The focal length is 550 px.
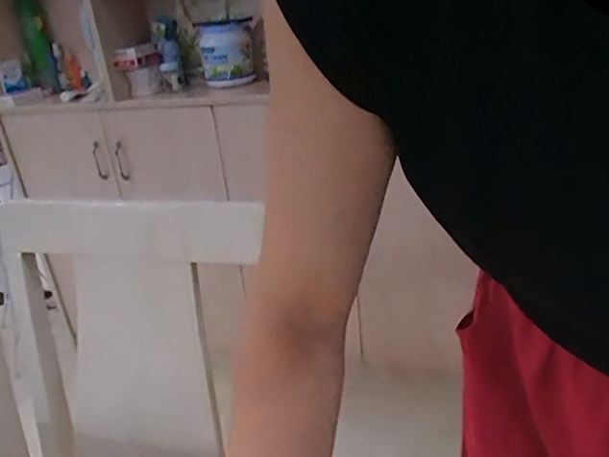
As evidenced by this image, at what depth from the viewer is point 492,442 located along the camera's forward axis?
0.581 meters

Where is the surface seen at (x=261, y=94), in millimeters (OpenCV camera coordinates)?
(-122, -381, 1560)

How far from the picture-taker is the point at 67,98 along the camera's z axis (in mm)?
1640

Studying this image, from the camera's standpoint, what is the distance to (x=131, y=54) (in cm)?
151.8

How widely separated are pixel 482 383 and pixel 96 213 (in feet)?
1.495

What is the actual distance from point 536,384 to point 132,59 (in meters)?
1.381

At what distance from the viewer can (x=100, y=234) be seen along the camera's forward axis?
0.624 meters

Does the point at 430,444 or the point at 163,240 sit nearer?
the point at 163,240

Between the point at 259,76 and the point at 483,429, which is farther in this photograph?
the point at 259,76

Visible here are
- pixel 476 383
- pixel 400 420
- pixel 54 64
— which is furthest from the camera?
pixel 54 64

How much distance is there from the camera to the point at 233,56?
149.8cm

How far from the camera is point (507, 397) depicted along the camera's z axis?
0.559 meters

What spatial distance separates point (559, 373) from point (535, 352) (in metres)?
0.025

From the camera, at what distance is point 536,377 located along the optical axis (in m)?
0.483

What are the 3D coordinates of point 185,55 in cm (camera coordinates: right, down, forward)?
(-34.1, -49.9, 157.8)

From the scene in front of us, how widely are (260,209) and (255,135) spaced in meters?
0.971

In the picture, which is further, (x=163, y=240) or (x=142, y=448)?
(x=142, y=448)

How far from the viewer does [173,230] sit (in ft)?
2.037

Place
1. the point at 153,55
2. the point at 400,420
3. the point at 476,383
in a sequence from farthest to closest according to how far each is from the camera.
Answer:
the point at 153,55
the point at 400,420
the point at 476,383

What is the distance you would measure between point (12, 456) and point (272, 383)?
0.638 meters

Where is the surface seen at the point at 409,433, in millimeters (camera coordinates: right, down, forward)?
(248, 483, 1292)

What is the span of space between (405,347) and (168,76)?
0.967m

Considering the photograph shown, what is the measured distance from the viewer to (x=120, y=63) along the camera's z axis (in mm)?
1503
